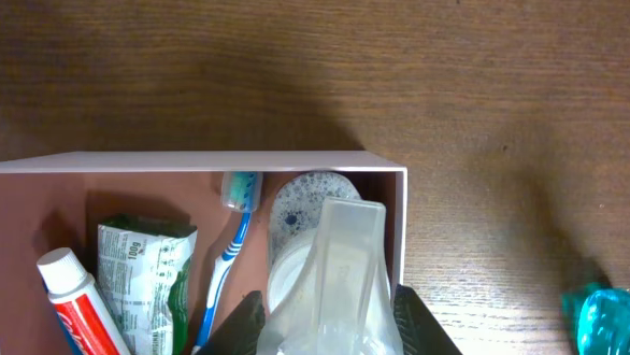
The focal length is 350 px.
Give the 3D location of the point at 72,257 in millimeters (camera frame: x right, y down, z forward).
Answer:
(-127, 42, 180)

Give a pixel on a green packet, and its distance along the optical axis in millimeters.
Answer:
(145, 280), 210 millimeters

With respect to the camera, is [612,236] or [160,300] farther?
[612,236]

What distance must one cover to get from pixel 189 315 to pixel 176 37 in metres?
0.189

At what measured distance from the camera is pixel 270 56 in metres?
0.226

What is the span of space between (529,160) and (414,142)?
0.084m

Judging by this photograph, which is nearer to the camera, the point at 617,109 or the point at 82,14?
the point at 82,14

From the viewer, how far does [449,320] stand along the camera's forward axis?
261mm

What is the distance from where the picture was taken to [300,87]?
23.0 centimetres

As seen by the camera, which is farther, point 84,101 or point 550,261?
point 550,261

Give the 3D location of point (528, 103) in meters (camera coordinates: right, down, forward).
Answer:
(0.146, -0.050, 0.238)

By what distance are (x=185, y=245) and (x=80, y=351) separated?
0.090m

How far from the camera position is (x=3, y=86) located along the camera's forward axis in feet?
0.731

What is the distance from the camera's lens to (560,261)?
0.842 feet

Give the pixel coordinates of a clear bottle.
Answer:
(333, 270)

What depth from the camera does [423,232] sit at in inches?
9.80

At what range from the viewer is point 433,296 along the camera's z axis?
0.843 ft

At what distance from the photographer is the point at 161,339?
8.66 inches

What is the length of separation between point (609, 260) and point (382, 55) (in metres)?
0.228

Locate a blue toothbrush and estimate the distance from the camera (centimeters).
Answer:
(222, 266), 23.5 centimeters

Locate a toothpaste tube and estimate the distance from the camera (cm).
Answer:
(81, 311), 18.3 cm
